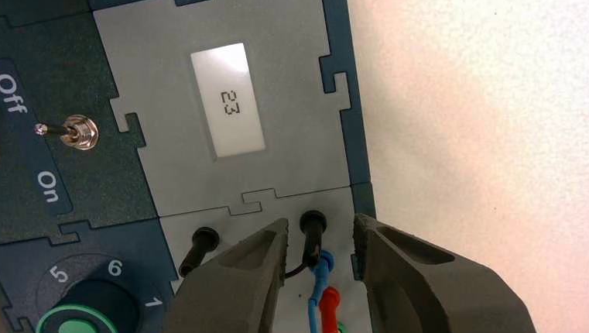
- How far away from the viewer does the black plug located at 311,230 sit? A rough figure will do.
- approx. 16 centimeters
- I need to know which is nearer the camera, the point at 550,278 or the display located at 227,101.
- the display located at 227,101
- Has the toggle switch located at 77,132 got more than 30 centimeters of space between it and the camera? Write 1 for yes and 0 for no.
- 0
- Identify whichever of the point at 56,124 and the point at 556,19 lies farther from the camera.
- the point at 556,19
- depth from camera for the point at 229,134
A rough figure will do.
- approx. 16 centimeters
